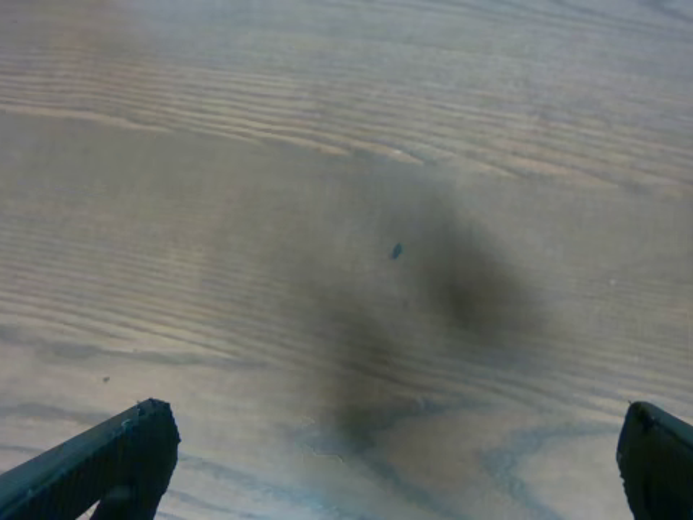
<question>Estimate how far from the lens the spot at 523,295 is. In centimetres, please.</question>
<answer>32</answer>
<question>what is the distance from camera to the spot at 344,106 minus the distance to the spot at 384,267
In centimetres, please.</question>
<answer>8</answer>
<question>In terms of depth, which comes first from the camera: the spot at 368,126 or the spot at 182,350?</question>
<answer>spot at 182,350</answer>
